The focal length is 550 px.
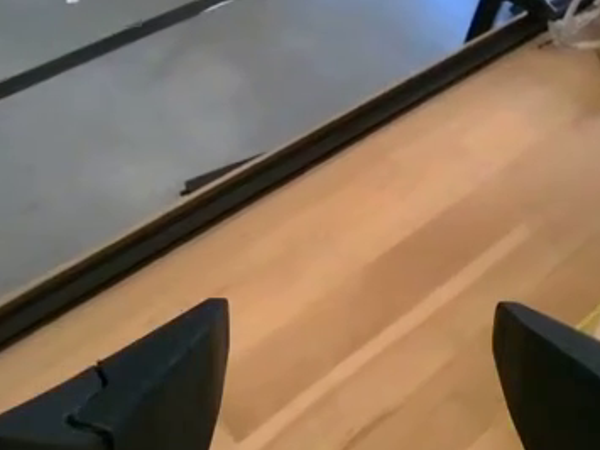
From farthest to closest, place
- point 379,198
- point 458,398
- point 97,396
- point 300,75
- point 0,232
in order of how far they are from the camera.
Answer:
1. point 300,75
2. point 0,232
3. point 379,198
4. point 458,398
5. point 97,396

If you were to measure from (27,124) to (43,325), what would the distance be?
4.565ft

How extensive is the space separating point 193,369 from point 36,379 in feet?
1.08

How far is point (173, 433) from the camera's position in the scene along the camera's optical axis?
7.7cm

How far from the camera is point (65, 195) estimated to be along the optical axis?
4.761ft

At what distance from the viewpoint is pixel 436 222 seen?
45.1 centimetres

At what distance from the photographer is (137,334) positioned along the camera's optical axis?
38.3 cm

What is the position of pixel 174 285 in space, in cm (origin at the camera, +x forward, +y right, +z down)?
(40.5, -9.2, 4.4)

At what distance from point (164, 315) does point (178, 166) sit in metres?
1.18

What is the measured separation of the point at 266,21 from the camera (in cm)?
190.1

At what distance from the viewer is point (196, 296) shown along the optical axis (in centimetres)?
40.1

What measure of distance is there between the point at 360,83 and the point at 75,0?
1.03m

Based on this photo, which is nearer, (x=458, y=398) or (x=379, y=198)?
(x=458, y=398)

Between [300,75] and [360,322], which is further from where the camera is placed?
[300,75]

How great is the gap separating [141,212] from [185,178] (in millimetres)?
154

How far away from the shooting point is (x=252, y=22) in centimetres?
189.1

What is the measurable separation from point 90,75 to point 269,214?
1480 millimetres

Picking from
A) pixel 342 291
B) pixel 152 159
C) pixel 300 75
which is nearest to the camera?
pixel 342 291

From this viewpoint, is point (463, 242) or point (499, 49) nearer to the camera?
point (463, 242)

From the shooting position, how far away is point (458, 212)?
1.503ft

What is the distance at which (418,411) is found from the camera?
14.36 inches

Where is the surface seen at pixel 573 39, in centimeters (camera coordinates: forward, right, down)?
(57.6, 29.2, -19.7)

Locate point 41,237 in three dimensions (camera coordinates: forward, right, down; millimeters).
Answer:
(1377, -648, 32)
